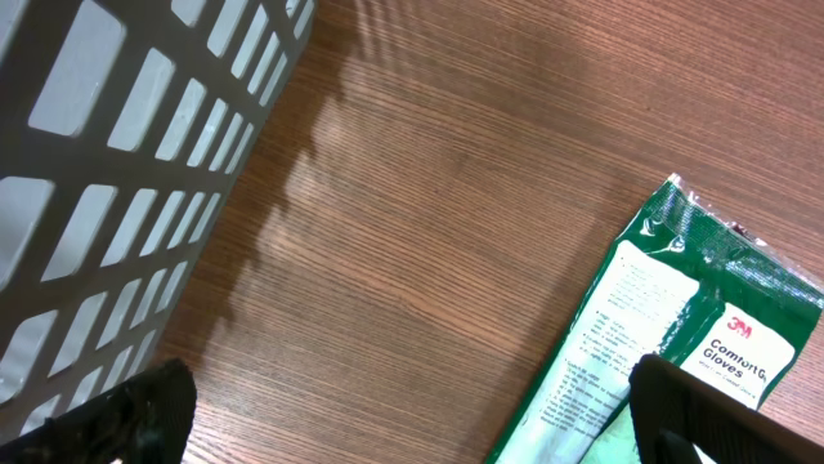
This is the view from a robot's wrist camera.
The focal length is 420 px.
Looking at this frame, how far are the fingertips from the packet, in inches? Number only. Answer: 8.9
